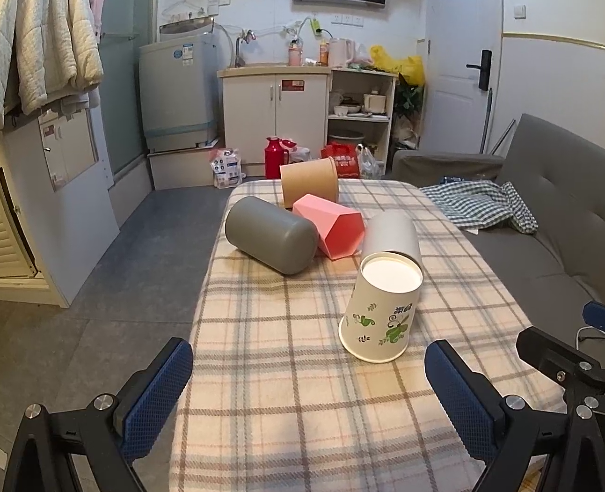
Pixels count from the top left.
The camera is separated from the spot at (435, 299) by 0.31 meters.
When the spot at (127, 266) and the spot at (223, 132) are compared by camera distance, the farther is the spot at (223, 132).
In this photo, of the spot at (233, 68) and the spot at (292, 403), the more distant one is the spot at (233, 68).
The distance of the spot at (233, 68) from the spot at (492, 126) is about 1.61 meters.
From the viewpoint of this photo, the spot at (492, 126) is 1.22 meters away.
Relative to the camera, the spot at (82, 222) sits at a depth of 1.05 meters.
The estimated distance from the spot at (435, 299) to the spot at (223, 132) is 2.04 meters.
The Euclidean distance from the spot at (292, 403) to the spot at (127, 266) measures 1.25 meters.
